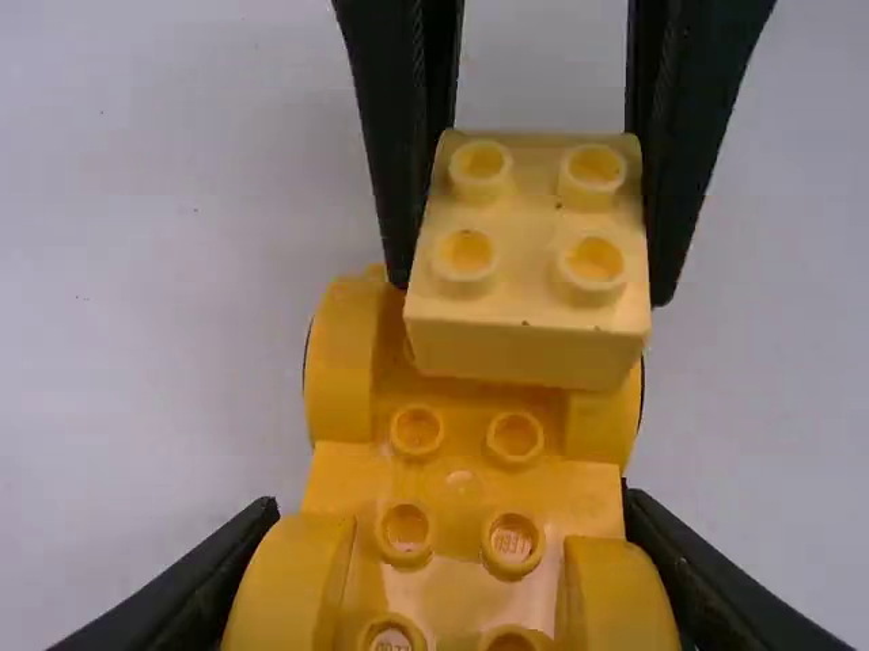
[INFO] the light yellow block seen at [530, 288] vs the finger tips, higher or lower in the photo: higher
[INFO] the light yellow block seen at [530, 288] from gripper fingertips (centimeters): 5
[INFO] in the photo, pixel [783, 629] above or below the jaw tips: below
